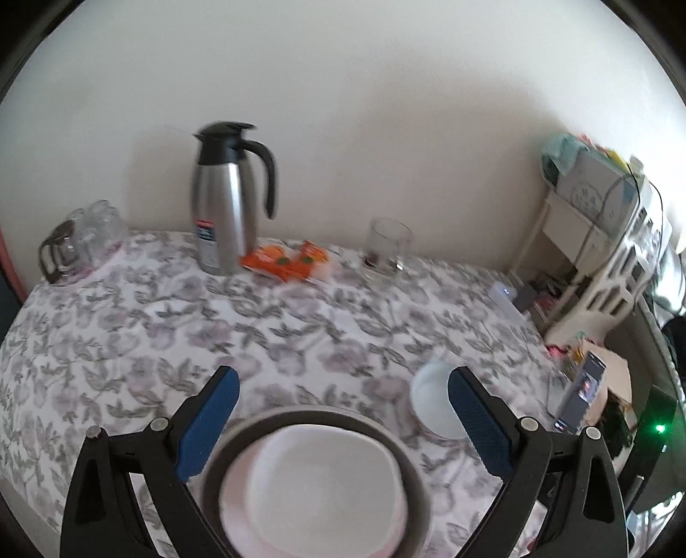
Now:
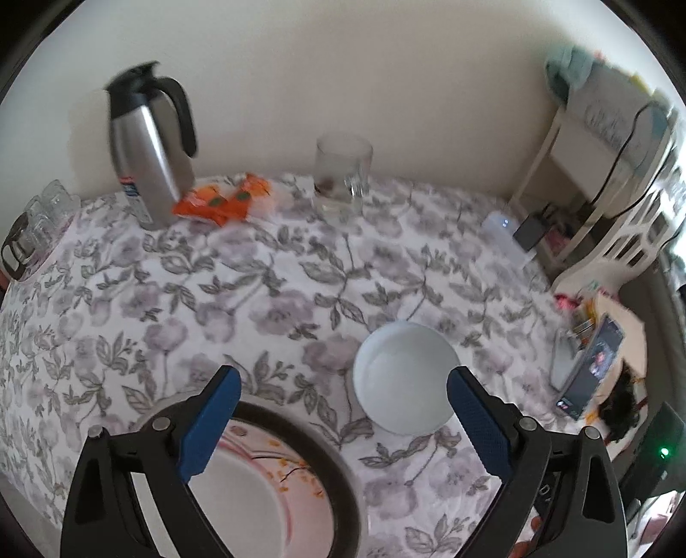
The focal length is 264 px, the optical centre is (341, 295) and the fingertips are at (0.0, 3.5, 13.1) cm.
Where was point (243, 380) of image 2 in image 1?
[314, 406]
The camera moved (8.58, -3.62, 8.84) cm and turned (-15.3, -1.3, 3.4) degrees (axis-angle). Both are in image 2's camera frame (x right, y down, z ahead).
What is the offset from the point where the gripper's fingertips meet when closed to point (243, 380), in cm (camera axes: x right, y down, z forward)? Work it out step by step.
In image 1: (314, 406)
Lens distortion: too large to triangulate
Depth by eye: about 26.3 cm
Right of the camera: about -10.7 cm
Down from the camera: about 9.3 cm
From the fingertips = (right, down, depth) - fingertips = (-10.7, 9.3, 26.3) - (0.0, 3.5, 13.1) = (-10.7, 5.8, 13.2) cm
Would closing now pinch that exact spot? no
